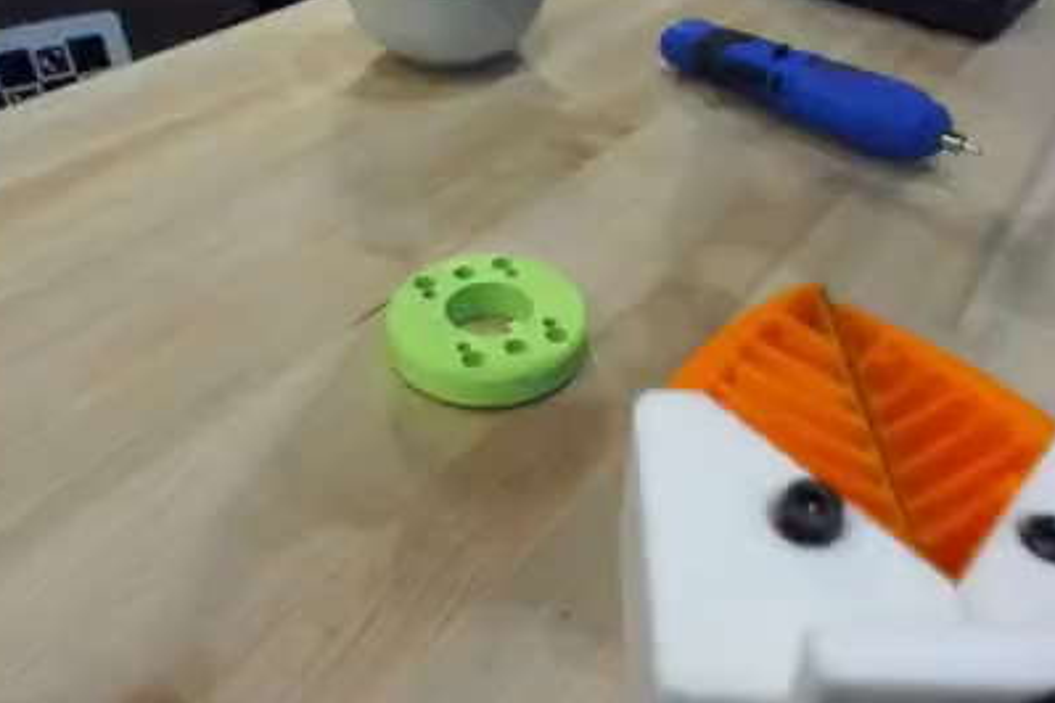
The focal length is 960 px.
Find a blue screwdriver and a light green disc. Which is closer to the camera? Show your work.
Blue screwdriver: at (836, 99), depth: about 58.9 cm
Light green disc: at (487, 310), depth: about 44.5 cm
Depths: 44.5 < 58.9
Closer: light green disc
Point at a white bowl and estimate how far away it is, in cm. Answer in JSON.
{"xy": [448, 25], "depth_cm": 61.7}
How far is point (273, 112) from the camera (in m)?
0.61
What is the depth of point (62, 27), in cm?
142.4
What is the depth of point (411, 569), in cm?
33.8
